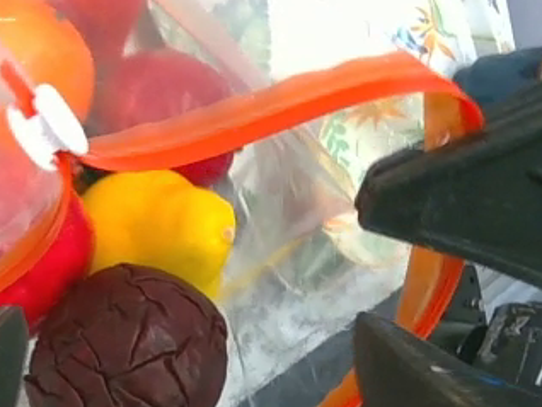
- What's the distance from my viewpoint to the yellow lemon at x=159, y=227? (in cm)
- 25.4 centimetres
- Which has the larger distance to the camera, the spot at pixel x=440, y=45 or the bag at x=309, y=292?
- The spot at pixel x=440, y=45
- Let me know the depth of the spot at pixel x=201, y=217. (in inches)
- 10.0 inches
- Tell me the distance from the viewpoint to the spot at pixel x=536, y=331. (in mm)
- 446 millimetres
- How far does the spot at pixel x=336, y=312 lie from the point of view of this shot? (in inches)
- 19.6 inches
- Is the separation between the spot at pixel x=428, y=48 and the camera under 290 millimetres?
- Nope
